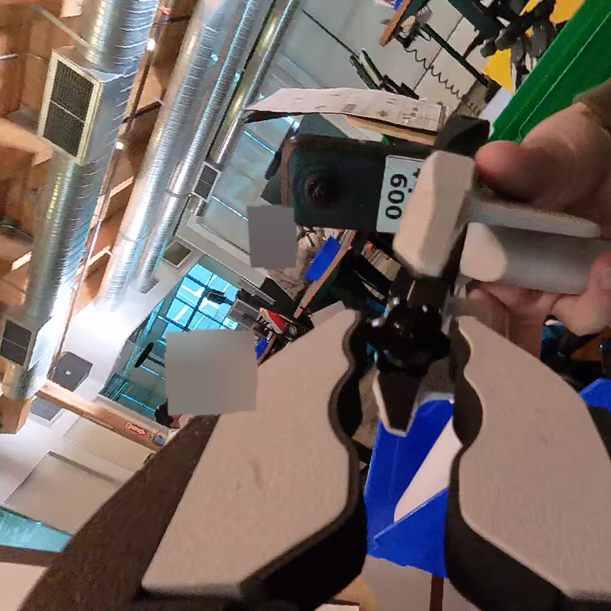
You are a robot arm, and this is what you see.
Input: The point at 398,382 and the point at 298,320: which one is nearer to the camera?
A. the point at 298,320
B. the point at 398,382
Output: B. the point at 398,382
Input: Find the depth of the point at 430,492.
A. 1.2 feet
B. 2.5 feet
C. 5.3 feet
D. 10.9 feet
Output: A. 1.2 feet
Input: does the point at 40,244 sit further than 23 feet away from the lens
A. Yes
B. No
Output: B. No
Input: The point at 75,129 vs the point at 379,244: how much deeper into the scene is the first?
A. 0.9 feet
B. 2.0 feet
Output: B. 2.0 feet
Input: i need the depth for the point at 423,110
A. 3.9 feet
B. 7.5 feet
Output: A. 3.9 feet
